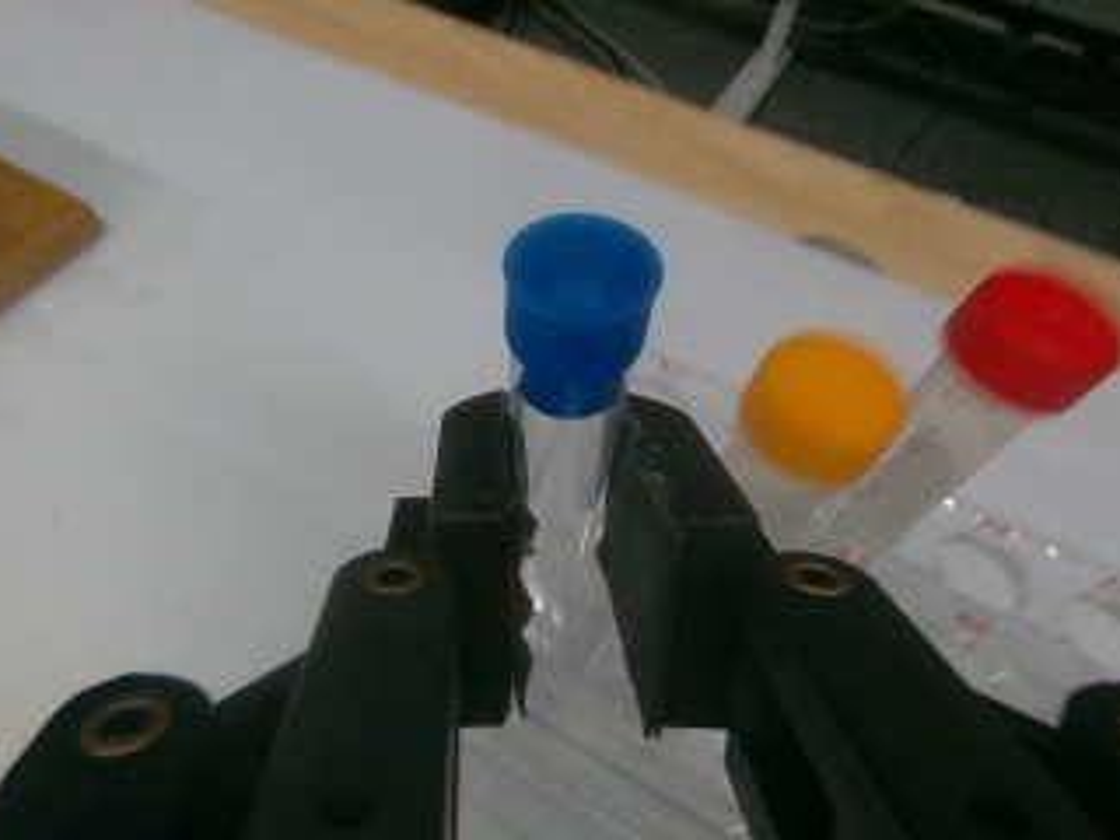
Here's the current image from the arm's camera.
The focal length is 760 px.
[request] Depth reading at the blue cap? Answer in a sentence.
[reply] Seen from the camera, the blue cap lies at a depth of 66 mm.
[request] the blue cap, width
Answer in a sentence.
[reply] The span of the blue cap from edge to edge is 12 mm.
